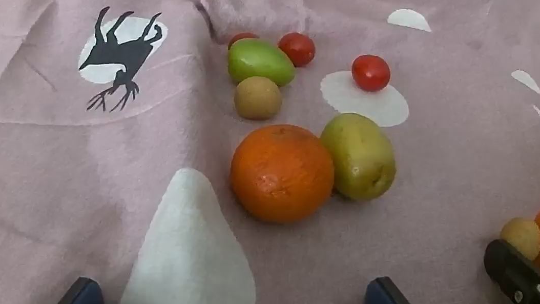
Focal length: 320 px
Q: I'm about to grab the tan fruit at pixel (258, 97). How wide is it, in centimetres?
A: 2.7
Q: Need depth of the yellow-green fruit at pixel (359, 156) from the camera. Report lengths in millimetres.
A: 124
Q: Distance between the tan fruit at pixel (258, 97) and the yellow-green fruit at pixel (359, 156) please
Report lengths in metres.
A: 0.066
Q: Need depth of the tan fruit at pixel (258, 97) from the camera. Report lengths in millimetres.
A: 163
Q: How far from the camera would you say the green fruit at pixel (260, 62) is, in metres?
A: 0.182
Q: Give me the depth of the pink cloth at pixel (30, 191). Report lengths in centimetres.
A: 13.8
